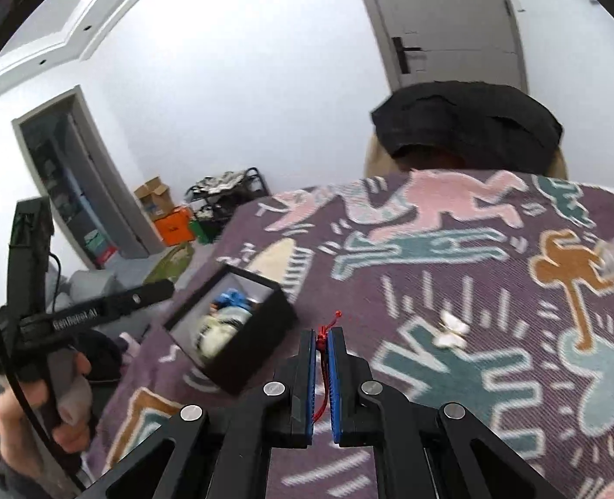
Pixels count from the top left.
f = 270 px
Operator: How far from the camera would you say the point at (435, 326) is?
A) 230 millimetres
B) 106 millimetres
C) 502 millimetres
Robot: A
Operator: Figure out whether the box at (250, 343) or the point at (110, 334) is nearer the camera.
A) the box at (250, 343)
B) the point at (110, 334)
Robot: A
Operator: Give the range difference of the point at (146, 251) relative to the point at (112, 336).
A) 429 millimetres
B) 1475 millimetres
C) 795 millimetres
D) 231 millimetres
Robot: B
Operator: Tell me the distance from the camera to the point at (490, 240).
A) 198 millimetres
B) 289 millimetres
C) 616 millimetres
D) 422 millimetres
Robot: B
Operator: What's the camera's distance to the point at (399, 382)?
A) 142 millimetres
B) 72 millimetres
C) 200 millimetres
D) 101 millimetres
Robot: C
